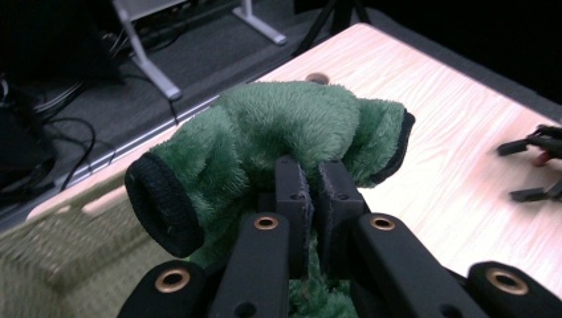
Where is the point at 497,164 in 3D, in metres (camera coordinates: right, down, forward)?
(0.371, 0.011, 0.484)

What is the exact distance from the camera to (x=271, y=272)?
0.056 meters

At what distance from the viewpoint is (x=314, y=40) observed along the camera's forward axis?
1.793 metres

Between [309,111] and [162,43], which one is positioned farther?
[162,43]

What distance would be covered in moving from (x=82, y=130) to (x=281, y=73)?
1298 mm

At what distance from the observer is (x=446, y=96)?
0.579 m

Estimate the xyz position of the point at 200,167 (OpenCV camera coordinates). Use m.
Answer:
(-0.030, 0.004, 0.111)

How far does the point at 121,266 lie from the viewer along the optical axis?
1.265 feet

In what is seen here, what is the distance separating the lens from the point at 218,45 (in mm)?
1804

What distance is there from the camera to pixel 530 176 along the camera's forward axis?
1.546 feet

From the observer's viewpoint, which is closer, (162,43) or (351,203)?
(351,203)

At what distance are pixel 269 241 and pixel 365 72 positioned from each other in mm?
622

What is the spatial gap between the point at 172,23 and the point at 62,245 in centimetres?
195.9

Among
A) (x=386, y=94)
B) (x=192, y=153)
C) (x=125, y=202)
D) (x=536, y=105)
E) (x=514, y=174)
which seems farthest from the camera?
(x=536, y=105)

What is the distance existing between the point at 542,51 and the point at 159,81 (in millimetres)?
1742

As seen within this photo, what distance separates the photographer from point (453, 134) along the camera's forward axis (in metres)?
0.522

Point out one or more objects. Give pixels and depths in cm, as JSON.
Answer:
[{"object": "green plush", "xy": [285, 125], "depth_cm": 11.3}]

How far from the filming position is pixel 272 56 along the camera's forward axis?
1.740 m
